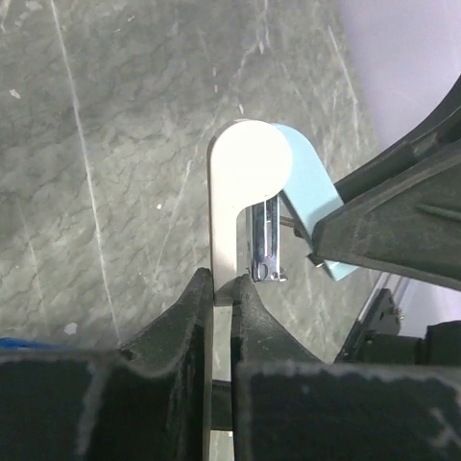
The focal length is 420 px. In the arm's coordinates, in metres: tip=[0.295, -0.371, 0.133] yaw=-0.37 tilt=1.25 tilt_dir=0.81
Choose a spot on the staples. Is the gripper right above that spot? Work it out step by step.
Staples: pixel (265, 245)
Spot straight below the gripper: (63, 290)
Gap right in the image ≈ 0.001 m
Gap up in the image ≈ 0.012 m
Image right, in the arm's axes = (cos(yaw), sin(yaw)) = (cos(-0.37), sin(-0.37)) = (0.932, -0.362)
Image up, in the arm's axes = (-sin(yaw), cos(yaw)) = (0.362, 0.932)
Move = gap right × image right + gap up × image up = 0.001 × (0.932, -0.362) + 0.012 × (0.362, 0.932) = (0.005, 0.011) m
Target = tip + move = (0.295, -0.371) + (0.005, 0.011) = (0.300, -0.360) m
Length of the move = √(0.005² + 0.011²) = 0.012 m
Lined up (within 0.02 m)? 0.012 < 0.02, so yes
